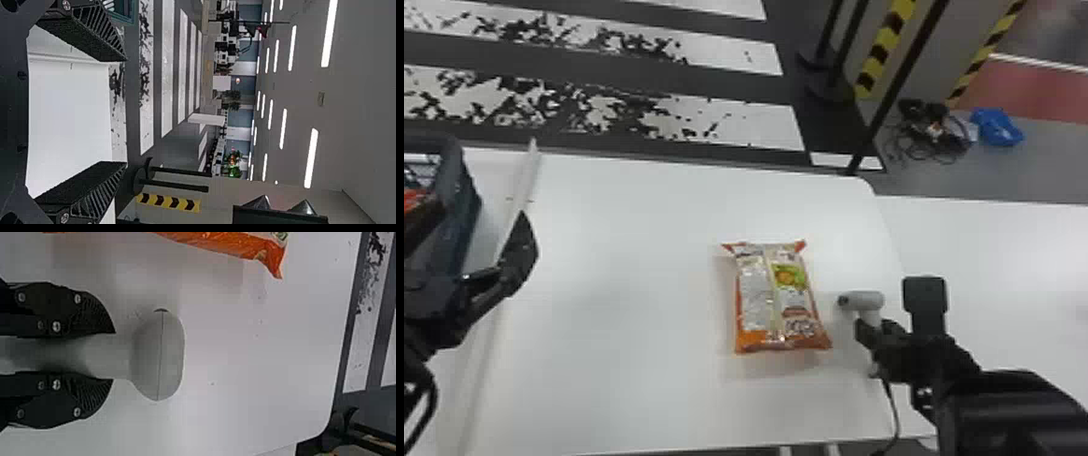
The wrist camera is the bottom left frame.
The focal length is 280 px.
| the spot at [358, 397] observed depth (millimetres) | 2304 |
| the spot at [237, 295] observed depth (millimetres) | 310 |
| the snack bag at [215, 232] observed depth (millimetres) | 222 |
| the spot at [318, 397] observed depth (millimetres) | 444 |
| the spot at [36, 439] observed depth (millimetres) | 208 |
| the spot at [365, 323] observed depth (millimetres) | 2177 |
